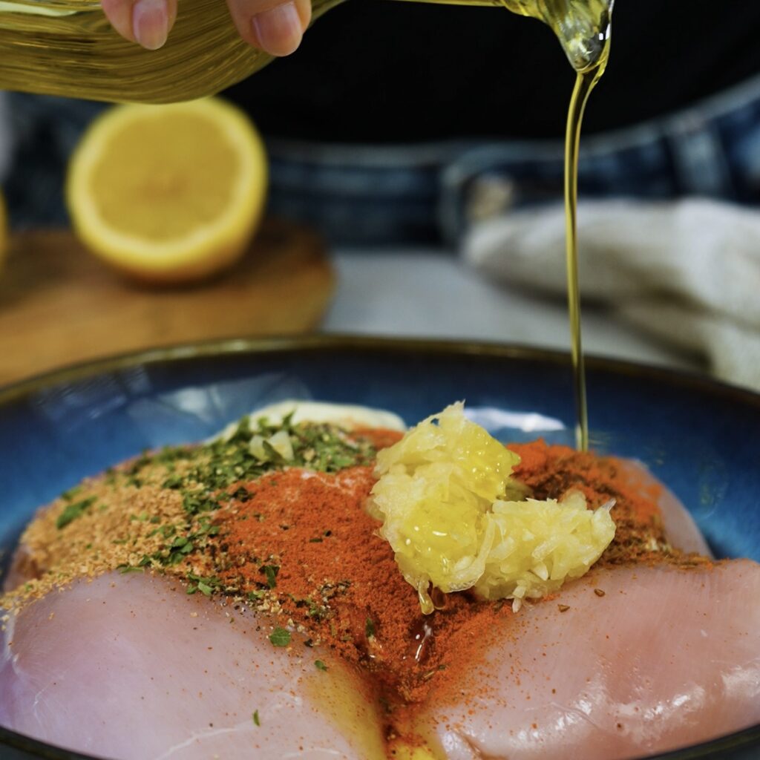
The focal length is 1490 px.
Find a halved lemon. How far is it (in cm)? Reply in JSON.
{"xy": [168, 188], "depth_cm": 50.2}
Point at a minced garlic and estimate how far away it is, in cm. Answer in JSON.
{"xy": [479, 516], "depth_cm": 26.0}
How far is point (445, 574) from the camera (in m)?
0.254
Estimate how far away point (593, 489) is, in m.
0.279
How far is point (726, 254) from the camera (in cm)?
44.3
